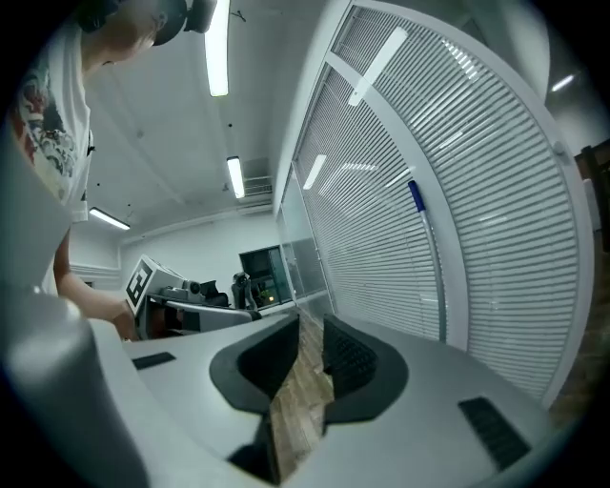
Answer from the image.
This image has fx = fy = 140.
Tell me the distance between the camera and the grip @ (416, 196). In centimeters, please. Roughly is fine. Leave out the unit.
47

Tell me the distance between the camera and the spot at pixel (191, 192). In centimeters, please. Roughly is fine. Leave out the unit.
293

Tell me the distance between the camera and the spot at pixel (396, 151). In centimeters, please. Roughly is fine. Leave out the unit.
53

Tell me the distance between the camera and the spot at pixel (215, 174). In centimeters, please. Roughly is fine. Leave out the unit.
281

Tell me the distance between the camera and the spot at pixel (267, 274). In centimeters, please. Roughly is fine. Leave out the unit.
421

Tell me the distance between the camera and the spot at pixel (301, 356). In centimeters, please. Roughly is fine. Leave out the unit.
153

